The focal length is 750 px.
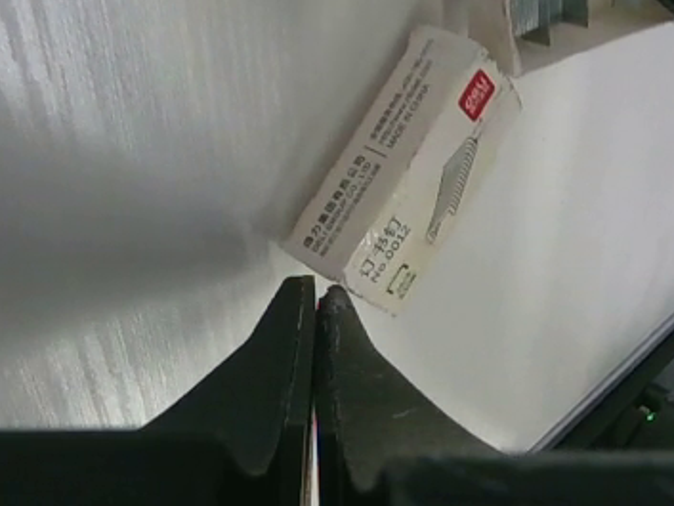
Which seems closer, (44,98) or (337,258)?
(44,98)

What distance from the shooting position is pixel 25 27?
0.096 m

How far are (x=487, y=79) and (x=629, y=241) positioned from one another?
0.175 m

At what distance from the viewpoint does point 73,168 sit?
111mm

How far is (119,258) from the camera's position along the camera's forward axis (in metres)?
0.125

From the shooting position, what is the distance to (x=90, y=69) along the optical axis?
10.6 centimetres

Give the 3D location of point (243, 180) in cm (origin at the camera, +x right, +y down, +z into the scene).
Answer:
(-1.7, -1.4, 13.7)

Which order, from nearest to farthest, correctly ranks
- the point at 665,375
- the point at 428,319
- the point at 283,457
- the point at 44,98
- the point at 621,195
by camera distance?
1. the point at 283,457
2. the point at 44,98
3. the point at 428,319
4. the point at 621,195
5. the point at 665,375

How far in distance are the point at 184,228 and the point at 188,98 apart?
2.4 cm

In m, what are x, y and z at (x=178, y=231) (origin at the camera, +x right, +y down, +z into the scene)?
(-0.028, -0.004, 0.132)

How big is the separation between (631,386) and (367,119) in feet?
0.904

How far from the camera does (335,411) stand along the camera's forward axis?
85mm

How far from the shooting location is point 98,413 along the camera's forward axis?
13.8 cm

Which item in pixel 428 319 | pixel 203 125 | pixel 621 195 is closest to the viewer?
pixel 203 125

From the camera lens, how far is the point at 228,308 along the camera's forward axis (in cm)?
15.0

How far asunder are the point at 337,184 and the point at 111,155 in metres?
0.050

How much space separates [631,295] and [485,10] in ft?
0.689

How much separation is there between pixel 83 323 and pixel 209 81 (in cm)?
4.6

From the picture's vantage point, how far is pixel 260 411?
8.5 cm

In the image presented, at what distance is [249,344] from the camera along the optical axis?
0.108 m

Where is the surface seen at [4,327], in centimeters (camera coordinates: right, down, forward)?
(-5.2, 1.2, 11.5)

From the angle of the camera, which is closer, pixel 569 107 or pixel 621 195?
pixel 569 107

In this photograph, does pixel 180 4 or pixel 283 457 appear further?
pixel 180 4
